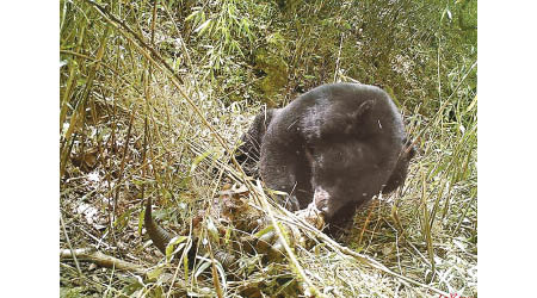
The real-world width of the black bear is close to 0.7 m.
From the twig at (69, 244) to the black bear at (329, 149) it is 1.3 m.
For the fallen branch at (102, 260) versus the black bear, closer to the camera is the fallen branch.
